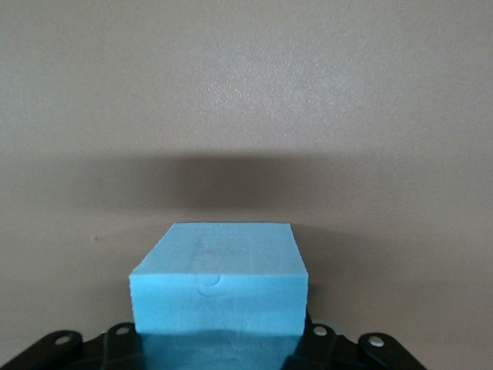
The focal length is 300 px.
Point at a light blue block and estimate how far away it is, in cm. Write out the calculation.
Position in the image: (235, 277)
Endpoints: (130, 279), (307, 279)
Size in the image = 307 - 130 = 177 px
True size ~ 6.1 cm
Distance = focal length * true size / size in the image = 300 * 6.1 / 177 = 10.3 cm
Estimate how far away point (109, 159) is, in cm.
14.6
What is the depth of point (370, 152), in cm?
14.1
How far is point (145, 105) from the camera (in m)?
0.140
